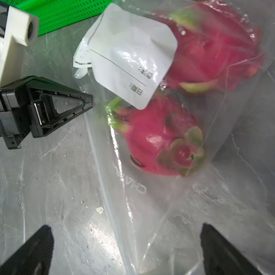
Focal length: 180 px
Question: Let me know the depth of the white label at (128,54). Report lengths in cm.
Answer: 17.6 cm.

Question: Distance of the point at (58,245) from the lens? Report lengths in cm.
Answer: 28.9 cm.

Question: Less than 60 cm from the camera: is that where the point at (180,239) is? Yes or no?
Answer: Yes.

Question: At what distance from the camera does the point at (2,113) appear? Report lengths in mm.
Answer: 175 mm.

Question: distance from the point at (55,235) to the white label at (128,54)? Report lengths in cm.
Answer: 29.7 cm.

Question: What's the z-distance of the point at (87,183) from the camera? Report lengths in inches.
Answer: 11.9 in.

